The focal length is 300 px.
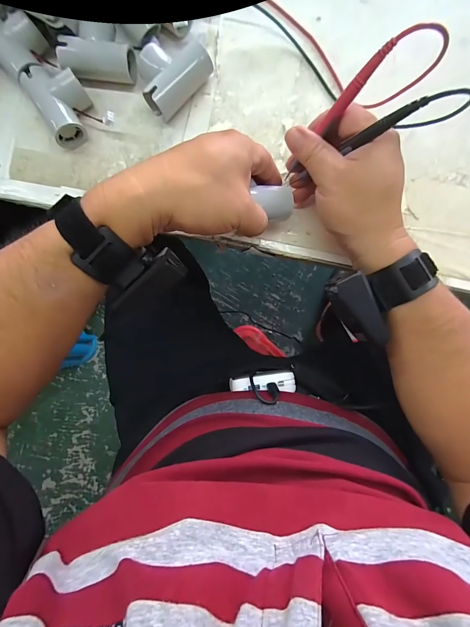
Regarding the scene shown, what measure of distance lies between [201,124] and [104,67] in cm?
11.4

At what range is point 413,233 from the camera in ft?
1.044

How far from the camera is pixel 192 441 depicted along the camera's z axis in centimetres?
26.3

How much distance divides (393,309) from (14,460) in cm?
135.6

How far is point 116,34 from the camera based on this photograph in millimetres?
324

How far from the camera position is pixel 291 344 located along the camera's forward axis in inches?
41.63

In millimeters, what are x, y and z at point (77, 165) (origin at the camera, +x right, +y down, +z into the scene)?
(-177, -165, 335)

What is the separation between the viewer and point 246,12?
12.93 inches

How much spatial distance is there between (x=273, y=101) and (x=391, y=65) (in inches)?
5.35

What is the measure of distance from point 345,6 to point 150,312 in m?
0.443

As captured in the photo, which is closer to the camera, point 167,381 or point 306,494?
point 306,494

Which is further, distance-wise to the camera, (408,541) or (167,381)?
(167,381)

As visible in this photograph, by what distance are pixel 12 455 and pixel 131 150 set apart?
47.99 inches

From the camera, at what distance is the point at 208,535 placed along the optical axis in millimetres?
179

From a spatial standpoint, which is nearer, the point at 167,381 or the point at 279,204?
the point at 279,204

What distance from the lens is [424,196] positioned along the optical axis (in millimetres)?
318

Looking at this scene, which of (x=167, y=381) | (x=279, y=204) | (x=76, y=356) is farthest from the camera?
(x=76, y=356)

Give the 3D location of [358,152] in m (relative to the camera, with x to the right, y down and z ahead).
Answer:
(0.100, -0.131, 0.243)

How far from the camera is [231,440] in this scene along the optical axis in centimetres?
27.0

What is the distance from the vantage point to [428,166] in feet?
1.052

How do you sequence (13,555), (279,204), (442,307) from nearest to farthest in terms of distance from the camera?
(13,555) → (442,307) → (279,204)

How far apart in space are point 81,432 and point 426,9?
131.3 cm

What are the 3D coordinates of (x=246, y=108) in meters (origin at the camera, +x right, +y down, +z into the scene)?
(0.013, -0.227, 0.331)
